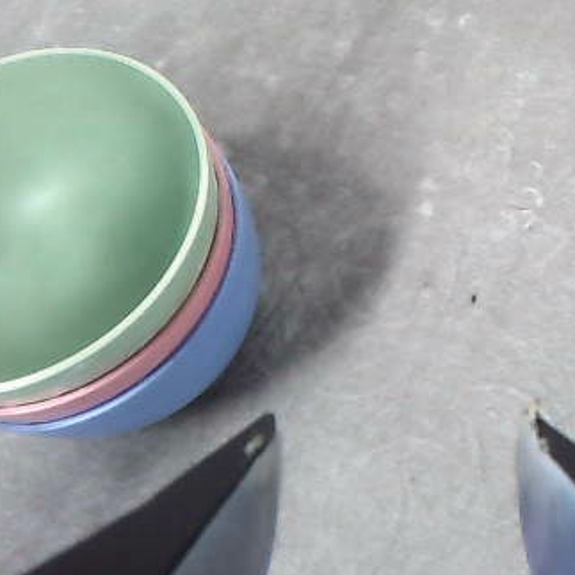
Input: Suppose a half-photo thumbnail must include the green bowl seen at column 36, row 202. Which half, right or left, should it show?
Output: left
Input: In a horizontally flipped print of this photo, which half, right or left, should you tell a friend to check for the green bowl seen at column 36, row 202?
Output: right
